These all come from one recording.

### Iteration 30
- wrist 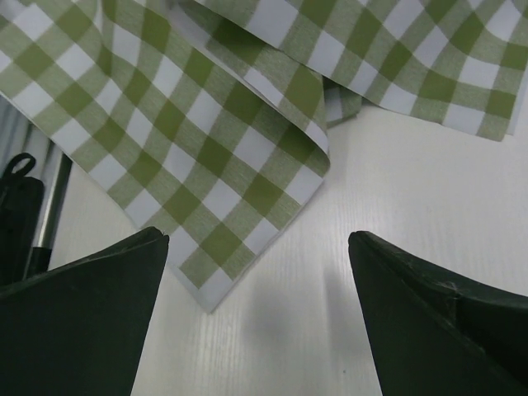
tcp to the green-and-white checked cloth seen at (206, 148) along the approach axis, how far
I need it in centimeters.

10


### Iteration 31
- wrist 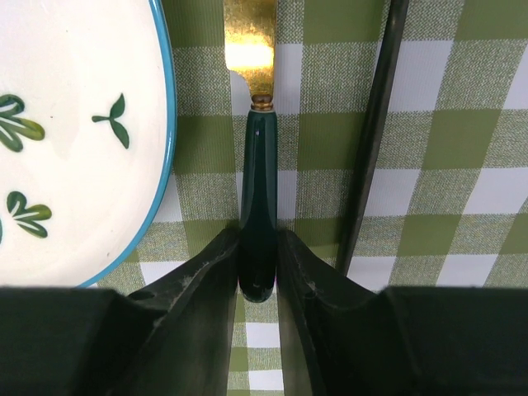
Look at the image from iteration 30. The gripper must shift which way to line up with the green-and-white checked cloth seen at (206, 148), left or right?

left

